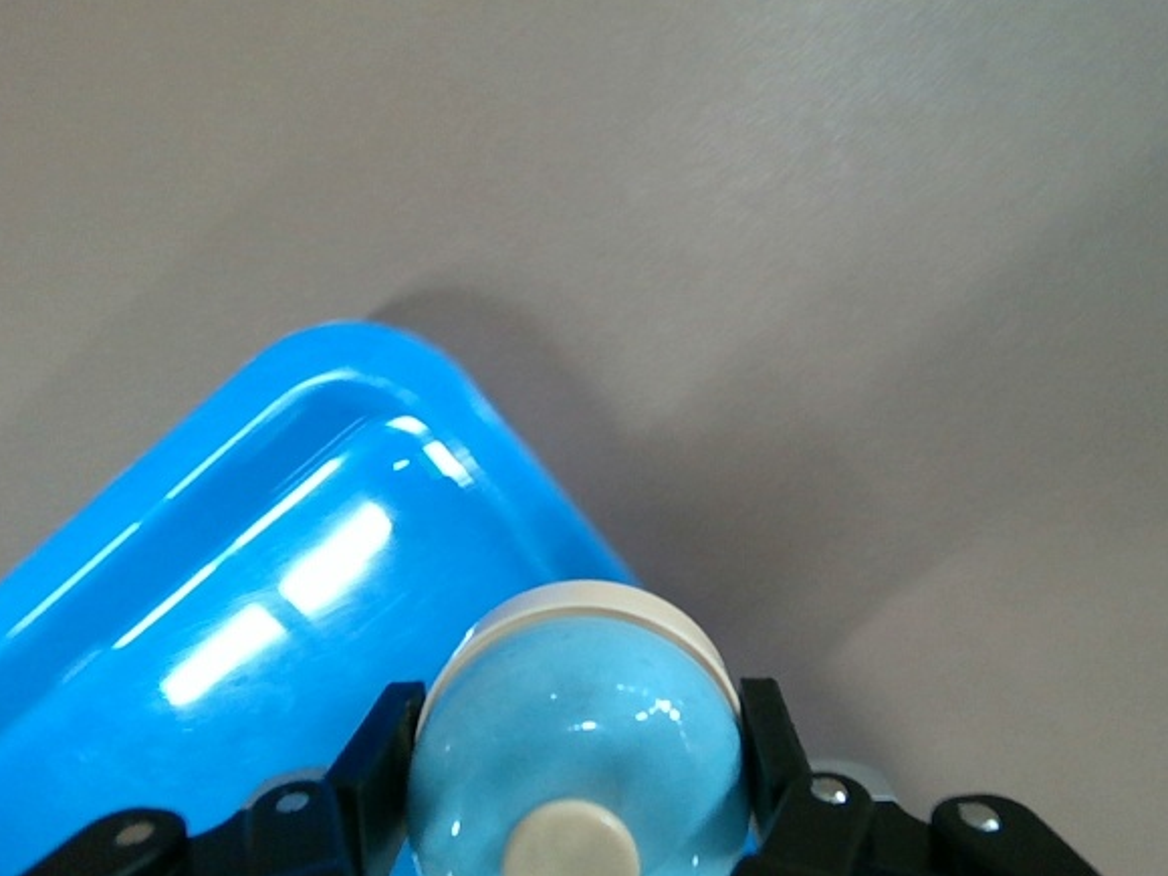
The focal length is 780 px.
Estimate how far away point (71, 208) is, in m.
0.21
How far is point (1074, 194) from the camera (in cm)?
19.8
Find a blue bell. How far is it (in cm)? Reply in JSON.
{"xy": [579, 745], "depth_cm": 11.7}
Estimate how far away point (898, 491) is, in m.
0.21
